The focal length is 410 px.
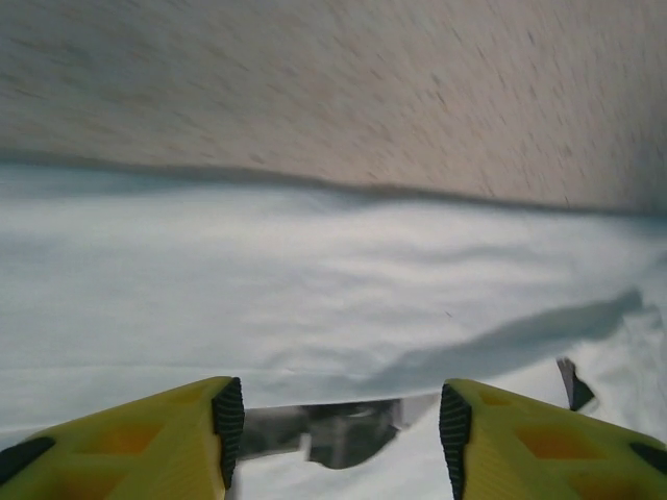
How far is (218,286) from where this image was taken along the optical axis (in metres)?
0.180

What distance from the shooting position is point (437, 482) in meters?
0.233

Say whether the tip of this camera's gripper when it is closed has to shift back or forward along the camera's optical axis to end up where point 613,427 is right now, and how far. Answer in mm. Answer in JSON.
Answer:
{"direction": "back", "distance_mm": 26}

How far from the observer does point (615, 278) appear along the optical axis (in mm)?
287

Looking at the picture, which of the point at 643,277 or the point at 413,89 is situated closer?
the point at 413,89

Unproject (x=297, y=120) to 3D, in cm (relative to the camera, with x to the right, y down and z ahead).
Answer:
(-1.7, -6.1, 19.0)

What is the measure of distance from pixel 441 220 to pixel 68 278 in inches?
7.07

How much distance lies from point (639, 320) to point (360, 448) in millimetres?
239

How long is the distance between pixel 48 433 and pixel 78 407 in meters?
0.117

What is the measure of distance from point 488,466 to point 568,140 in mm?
258

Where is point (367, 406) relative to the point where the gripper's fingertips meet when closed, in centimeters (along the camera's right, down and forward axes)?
(1.6, 4.8, 11.8)

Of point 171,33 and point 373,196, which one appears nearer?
point 171,33

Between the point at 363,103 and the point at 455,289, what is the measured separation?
0.114 metres

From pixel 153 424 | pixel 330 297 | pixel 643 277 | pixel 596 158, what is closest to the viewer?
pixel 153 424

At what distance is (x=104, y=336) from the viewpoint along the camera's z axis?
16.4cm

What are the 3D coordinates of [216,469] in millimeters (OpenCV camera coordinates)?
(-22, 42, 76)

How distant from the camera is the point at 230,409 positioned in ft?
0.279

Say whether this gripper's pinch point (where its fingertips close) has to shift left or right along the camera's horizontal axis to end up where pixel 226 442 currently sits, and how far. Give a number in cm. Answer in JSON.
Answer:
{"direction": "left", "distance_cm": 2.3}

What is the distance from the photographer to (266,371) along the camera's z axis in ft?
0.624

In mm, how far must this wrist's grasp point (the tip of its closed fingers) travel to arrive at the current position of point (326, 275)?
109

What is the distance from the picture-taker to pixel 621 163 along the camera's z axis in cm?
28.4

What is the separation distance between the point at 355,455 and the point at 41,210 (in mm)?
183

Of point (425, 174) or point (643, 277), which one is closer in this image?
point (425, 174)

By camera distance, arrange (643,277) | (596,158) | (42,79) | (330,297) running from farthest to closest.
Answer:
(643,277) → (596,158) → (330,297) → (42,79)

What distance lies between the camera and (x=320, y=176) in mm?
196

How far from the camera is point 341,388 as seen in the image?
0.205 metres

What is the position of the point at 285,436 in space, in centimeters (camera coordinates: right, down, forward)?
(-2.3, 9.0, 19.4)
